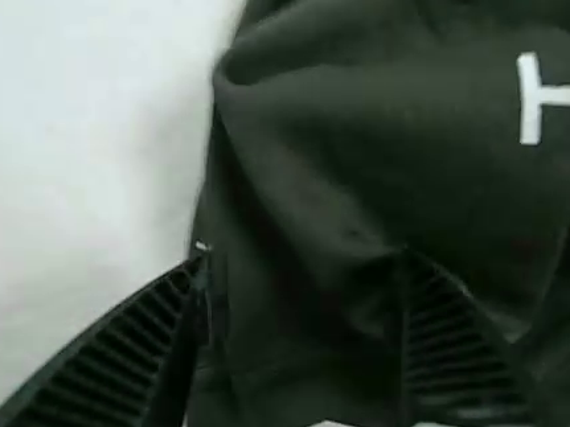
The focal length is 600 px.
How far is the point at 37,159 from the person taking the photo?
0.209m

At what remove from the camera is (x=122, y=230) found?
0.656 ft

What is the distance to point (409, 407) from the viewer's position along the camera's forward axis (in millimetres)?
87

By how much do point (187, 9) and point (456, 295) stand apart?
5.54 inches

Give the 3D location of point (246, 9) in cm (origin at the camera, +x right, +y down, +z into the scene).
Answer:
(-1.2, -6.5, 18.8)

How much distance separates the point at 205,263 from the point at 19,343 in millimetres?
112

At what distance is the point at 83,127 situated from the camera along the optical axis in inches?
8.13

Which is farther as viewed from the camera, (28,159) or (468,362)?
(28,159)

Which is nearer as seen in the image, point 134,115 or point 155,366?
point 155,366

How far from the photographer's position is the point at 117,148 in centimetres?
20.3

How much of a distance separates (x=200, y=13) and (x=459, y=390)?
6.19 inches

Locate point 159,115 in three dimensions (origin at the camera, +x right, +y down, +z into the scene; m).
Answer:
(-0.043, -0.034, 0.201)

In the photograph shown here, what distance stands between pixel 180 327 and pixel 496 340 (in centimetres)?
5.4

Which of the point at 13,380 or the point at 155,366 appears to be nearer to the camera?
the point at 155,366

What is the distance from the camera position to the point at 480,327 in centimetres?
10.4

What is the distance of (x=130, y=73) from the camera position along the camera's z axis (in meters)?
0.205

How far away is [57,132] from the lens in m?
0.208

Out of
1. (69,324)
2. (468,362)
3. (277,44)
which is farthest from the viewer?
(69,324)

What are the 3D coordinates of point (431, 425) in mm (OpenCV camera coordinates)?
(20, 28, 83)

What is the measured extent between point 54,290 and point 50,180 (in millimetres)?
38

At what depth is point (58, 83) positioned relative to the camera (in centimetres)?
21.0

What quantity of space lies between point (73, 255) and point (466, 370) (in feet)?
0.485

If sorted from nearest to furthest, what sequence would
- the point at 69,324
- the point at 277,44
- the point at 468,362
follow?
the point at 468,362
the point at 277,44
the point at 69,324
